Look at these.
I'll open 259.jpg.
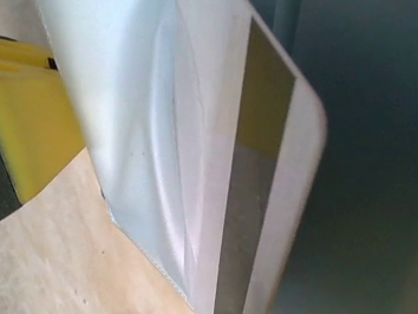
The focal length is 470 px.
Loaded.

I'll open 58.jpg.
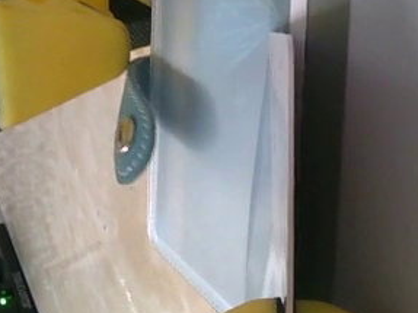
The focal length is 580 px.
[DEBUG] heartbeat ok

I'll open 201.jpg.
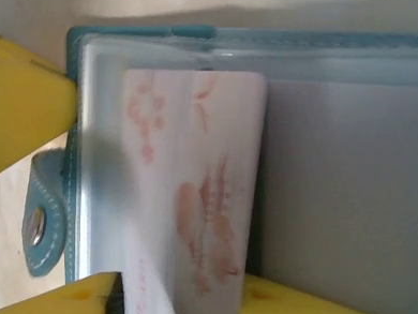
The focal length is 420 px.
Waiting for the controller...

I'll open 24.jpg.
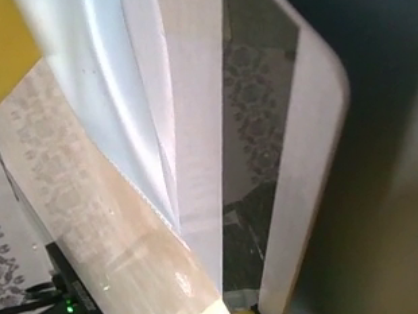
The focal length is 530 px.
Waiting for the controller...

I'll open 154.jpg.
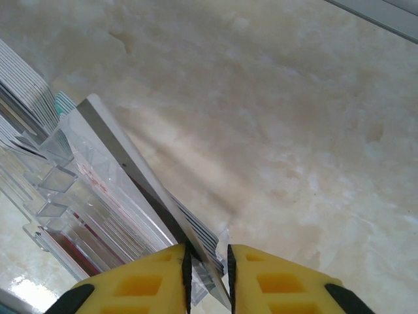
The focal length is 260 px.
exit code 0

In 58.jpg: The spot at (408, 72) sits 3.3 inches from the camera.
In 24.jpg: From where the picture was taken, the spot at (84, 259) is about 15.9 inches away.
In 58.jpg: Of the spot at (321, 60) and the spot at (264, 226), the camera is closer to the spot at (321, 60).
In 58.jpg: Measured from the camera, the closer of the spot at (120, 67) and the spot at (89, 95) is the spot at (120, 67).
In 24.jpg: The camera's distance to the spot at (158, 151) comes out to 4.2 inches.
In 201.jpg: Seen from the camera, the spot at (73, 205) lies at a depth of 5.0 inches.
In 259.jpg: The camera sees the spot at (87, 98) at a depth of 5.0 inches.
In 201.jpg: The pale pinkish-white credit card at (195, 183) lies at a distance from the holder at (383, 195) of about 1.4 inches.
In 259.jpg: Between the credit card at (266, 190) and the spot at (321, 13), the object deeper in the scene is the spot at (321, 13).
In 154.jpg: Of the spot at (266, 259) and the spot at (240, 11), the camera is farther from the spot at (240, 11).
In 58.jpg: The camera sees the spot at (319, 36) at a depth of 4.0 inches.
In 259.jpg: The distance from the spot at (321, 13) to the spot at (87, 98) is 2.5 inches.
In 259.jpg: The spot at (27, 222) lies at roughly 10.9 inches from the camera.
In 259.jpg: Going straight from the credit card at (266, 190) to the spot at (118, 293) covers 5.9 inches.
